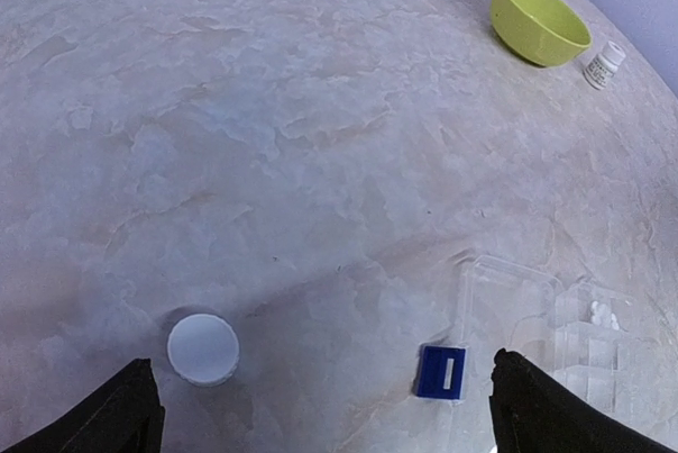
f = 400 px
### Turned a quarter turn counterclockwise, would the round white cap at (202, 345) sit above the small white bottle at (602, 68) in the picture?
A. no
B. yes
A

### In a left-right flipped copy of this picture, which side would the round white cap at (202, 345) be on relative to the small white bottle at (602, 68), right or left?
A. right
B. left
A

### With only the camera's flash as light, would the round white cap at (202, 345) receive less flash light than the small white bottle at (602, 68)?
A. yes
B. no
B

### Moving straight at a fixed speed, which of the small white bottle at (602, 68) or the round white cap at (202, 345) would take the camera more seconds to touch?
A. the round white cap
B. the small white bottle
B

